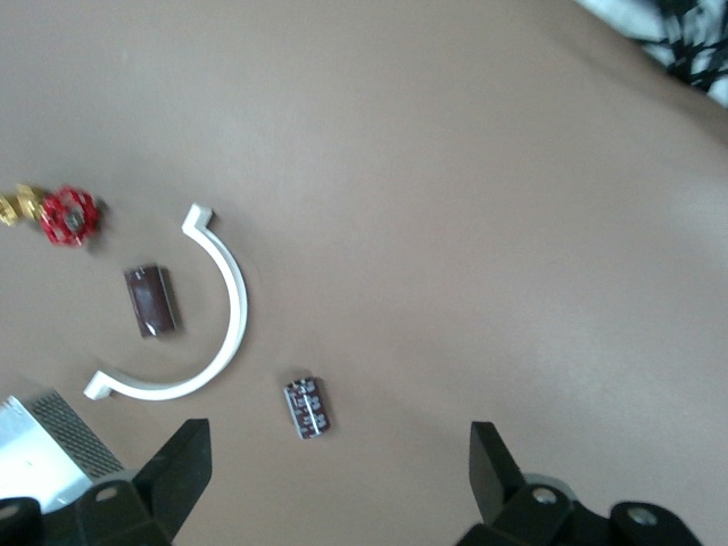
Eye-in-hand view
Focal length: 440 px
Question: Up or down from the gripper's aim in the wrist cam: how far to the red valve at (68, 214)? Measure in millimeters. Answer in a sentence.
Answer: In end-effector coordinates, the vertical delta from the gripper's pointing axis to the red valve at (68, 214) is 97 millimeters up.

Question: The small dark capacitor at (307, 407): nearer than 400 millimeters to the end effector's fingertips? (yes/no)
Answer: yes

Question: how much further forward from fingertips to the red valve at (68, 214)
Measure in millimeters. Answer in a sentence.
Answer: Depth-wise, along the approach, the red valve at (68, 214) lies in front of the fingers by 212 millimeters.

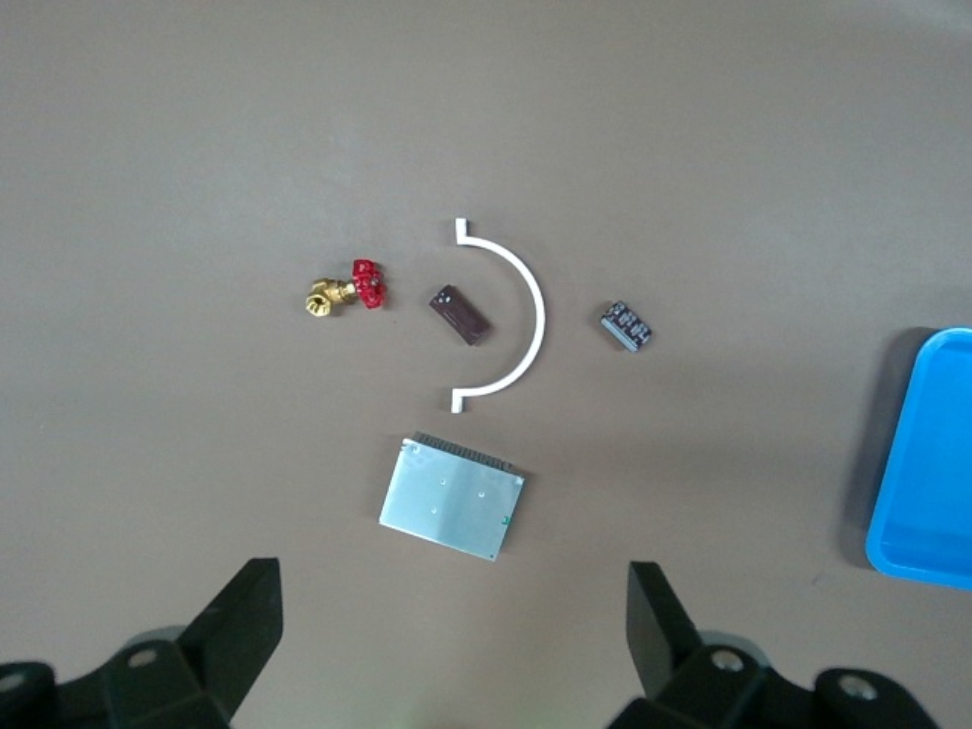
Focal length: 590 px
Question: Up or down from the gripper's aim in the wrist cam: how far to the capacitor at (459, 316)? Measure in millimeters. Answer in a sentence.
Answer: In end-effector coordinates, the vertical delta from the gripper's pointing axis to the capacitor at (459, 316) is 79 millimeters up.

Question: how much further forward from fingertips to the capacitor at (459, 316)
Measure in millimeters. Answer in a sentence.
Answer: Depth-wise, along the approach, the capacitor at (459, 316) lies in front of the fingers by 440 millimeters.

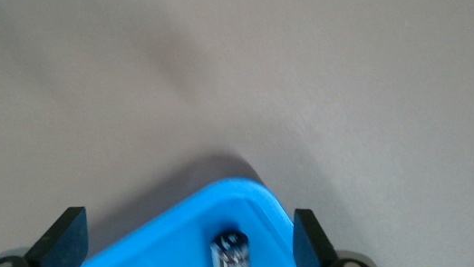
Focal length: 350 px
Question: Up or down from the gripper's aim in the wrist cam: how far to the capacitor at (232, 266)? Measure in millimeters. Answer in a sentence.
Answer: In end-effector coordinates, the vertical delta from the gripper's pointing axis to the capacitor at (232, 266) is 76 millimeters down.

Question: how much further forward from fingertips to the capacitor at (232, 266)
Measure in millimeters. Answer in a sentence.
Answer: Depth-wise, along the approach, the capacitor at (232, 266) lies in front of the fingers by 93 millimeters.

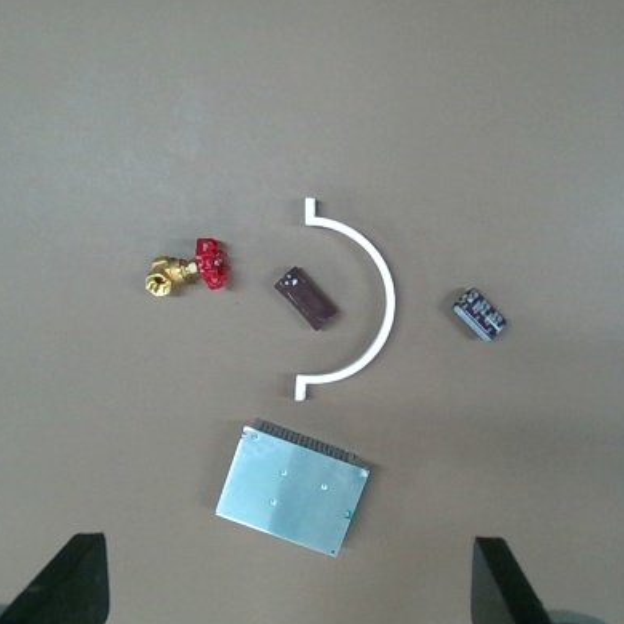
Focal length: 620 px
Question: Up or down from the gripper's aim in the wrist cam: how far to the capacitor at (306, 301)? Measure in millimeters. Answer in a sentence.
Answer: In end-effector coordinates, the vertical delta from the gripper's pointing axis to the capacitor at (306, 301) is 57 millimeters up.

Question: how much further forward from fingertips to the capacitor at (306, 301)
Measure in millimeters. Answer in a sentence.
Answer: Depth-wise, along the approach, the capacitor at (306, 301) lies in front of the fingers by 443 millimeters.

